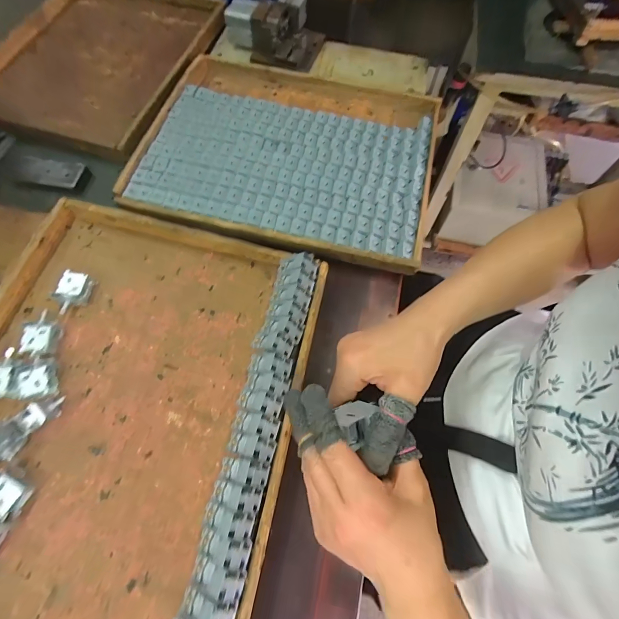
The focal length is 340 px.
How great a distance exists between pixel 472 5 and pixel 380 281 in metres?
0.789

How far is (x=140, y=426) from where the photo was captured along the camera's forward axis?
406mm

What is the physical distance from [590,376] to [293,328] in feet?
0.951

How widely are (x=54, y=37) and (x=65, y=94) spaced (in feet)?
0.481

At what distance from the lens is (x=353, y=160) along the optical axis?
23.31 inches

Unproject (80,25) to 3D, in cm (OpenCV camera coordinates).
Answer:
(-48.0, -59.5, 71.0)

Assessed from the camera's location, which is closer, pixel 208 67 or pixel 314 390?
pixel 314 390

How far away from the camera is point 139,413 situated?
41.3 centimetres

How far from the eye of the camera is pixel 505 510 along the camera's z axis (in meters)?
0.296

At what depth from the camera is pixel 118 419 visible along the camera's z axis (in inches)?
16.03

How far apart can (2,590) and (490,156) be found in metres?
1.484

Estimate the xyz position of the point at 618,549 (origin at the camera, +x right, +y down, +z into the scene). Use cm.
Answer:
(15.4, 11.9, 16.9)

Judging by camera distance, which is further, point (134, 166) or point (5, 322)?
point (134, 166)

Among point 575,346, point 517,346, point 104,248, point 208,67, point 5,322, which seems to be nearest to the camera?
point 575,346

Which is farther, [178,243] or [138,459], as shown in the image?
[178,243]

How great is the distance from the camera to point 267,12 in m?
0.676

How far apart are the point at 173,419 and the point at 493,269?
390mm

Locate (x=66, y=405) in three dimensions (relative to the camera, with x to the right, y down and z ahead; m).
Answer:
(-0.290, 0.114, 0.404)

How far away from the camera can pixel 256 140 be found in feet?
1.951

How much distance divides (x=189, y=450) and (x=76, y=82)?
754 millimetres

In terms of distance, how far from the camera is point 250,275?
50.4cm

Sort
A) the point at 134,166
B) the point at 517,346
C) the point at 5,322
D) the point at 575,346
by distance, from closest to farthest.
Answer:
the point at 575,346, the point at 517,346, the point at 5,322, the point at 134,166

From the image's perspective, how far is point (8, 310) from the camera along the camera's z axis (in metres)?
0.431
